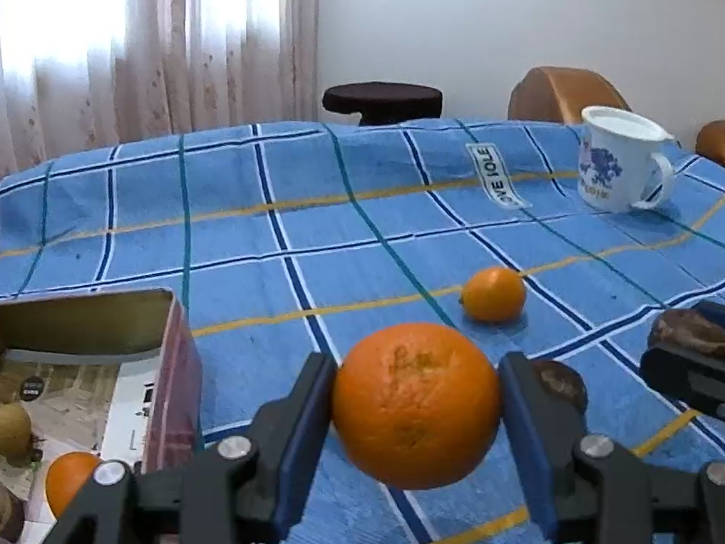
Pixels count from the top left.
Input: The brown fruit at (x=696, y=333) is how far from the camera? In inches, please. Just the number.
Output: 5.4
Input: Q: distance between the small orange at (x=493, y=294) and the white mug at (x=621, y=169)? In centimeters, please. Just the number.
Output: 25.3
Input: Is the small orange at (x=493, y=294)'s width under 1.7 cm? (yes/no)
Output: No.
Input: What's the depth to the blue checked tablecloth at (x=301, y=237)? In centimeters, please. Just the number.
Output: 34.3
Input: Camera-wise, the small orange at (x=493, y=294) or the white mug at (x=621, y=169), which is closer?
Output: small orange
